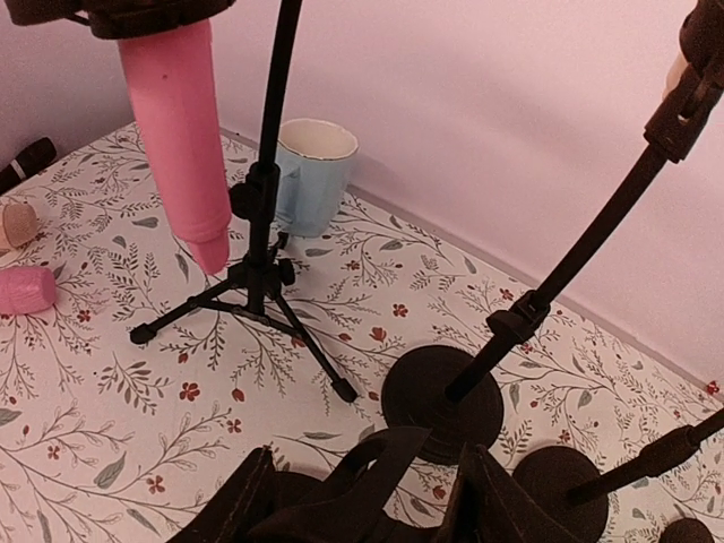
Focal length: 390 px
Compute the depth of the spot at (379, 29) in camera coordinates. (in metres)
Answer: Approx. 0.394 m.
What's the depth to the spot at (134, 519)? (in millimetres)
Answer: Approx. 191 mm.
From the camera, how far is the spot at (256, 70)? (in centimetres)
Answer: Approx. 49.1 cm.
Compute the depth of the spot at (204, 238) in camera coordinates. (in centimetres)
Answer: Approx. 17.0 cm.
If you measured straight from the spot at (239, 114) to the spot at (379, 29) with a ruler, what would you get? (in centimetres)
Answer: Approx. 26.7 cm.
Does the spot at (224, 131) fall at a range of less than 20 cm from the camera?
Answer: No.
